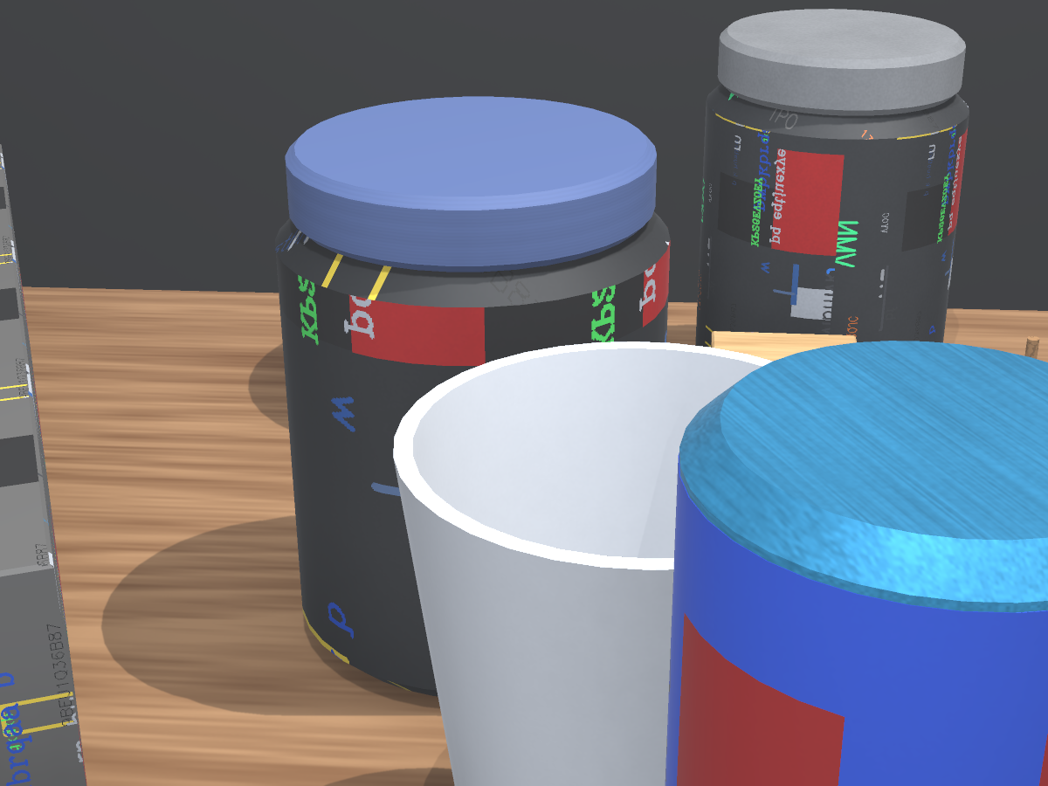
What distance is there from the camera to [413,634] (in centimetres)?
33.5

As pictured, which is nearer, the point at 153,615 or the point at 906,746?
the point at 906,746

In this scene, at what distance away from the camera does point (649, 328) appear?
0.326 m

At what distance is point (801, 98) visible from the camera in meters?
0.424

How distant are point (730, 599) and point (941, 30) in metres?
0.332

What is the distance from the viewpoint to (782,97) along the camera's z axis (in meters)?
0.427

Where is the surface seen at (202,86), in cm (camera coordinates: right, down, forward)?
(-16.7, -15.9, 83.4)

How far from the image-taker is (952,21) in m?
0.791

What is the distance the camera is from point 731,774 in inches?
6.41

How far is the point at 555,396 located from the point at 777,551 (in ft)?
0.449

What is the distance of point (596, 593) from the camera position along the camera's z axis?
21.9cm

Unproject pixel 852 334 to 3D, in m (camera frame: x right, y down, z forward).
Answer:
(0.091, -0.016, 0.446)

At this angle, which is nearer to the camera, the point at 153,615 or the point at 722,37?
the point at 153,615

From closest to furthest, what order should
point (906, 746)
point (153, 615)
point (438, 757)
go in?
point (906, 746)
point (438, 757)
point (153, 615)

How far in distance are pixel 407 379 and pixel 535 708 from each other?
9.2cm

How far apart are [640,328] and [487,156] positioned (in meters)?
0.046

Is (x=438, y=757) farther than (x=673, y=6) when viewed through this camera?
No

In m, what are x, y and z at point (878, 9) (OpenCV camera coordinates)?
(0.174, -0.189, 0.791)

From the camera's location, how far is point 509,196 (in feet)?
0.979

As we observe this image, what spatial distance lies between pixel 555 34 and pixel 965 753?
2.279 ft

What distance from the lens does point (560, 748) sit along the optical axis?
9.34 inches

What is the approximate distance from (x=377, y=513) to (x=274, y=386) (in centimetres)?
17.6

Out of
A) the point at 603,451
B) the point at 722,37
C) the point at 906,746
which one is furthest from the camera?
the point at 722,37
